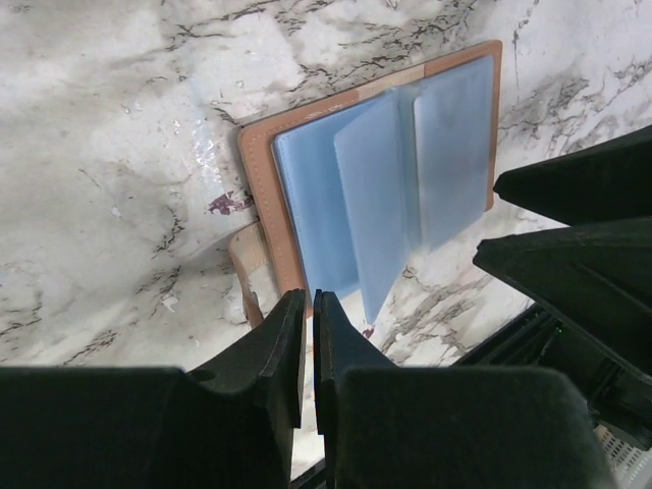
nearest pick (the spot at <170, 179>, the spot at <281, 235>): spot at <170, 179>
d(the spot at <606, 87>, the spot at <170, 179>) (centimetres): 34
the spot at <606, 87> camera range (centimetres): 31
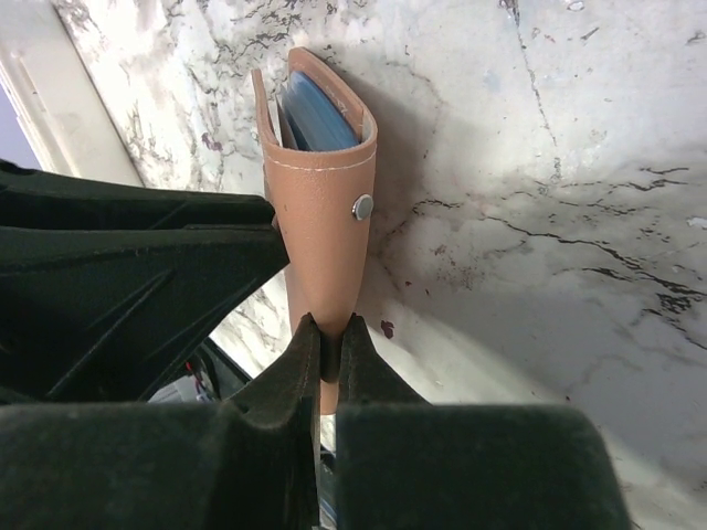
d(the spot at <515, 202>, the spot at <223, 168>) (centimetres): 18
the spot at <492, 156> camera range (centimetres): 11
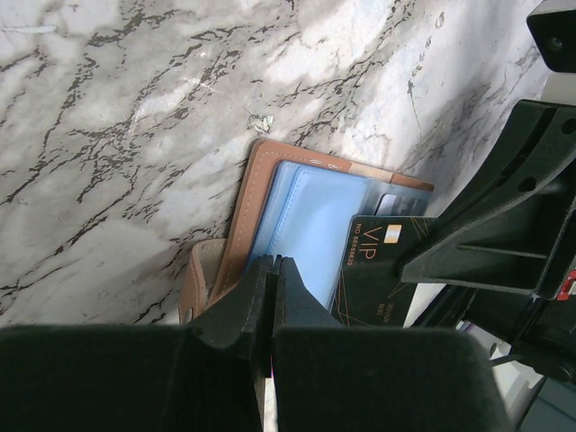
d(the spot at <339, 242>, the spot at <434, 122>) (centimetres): 10
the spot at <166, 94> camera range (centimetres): 10
